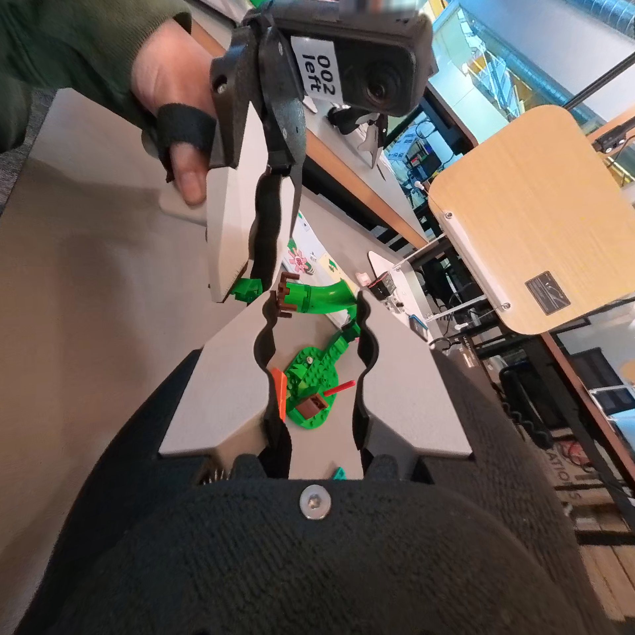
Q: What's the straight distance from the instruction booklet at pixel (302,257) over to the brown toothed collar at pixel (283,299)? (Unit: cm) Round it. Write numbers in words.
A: Twenty-five centimetres.
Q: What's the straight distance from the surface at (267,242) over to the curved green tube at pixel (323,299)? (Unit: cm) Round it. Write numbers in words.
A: Six centimetres.
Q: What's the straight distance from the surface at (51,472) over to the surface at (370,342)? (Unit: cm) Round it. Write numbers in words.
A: Seventeen centimetres.
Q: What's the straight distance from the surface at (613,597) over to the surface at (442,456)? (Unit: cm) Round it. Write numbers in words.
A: Four hundred forty-two centimetres.
